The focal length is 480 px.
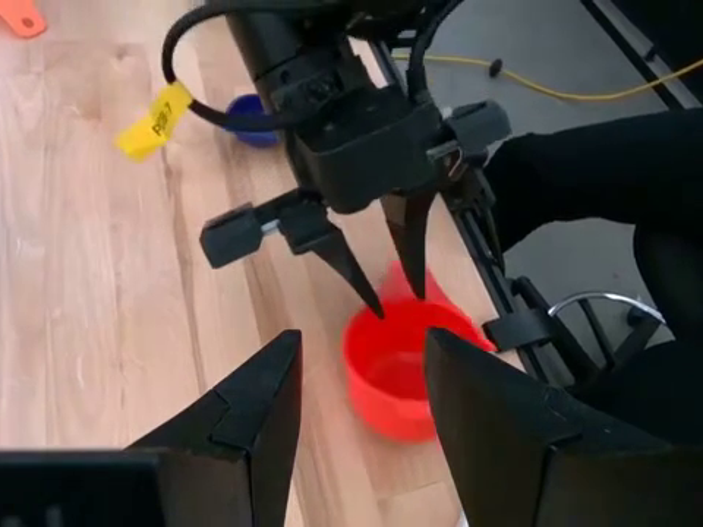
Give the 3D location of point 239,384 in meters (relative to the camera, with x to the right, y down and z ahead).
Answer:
(-0.018, 0.019, 0.074)

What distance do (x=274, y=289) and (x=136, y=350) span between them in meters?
0.104

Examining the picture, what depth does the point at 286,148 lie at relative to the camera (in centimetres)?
25.9

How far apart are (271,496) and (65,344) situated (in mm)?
295

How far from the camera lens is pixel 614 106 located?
1.933m

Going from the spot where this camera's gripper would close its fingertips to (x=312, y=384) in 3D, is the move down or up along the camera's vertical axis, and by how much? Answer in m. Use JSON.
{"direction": "down", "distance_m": 0.062}

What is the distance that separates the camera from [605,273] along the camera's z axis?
1516 millimetres

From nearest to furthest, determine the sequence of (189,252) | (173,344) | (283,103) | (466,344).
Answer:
(466,344) < (283,103) < (173,344) < (189,252)

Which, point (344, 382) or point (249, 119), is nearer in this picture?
point (249, 119)

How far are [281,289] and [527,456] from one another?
0.299m

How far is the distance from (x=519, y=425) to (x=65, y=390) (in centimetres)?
31.0

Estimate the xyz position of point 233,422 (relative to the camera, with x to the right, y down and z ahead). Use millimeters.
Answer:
(-16, 21, 62)

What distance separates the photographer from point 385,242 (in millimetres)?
393

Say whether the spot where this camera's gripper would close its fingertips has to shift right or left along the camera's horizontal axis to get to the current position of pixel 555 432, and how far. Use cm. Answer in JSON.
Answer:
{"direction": "right", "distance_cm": 2.3}

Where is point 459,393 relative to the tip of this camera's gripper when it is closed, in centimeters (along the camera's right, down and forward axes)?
(1.6, 0.3, -2.5)

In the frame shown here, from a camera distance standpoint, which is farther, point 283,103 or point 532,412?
point 283,103

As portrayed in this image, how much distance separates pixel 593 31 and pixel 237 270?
2422 mm

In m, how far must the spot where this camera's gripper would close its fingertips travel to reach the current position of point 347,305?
0.248

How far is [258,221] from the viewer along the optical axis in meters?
0.261

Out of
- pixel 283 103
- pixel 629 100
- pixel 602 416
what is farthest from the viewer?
pixel 629 100

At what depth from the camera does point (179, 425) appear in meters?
0.061

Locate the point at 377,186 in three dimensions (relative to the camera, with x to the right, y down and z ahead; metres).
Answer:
(0.011, -0.034, 0.211)

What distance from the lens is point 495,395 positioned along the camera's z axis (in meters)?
0.072

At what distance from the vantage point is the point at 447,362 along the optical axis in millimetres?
90

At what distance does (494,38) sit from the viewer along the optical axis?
203.0 cm

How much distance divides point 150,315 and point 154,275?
31mm
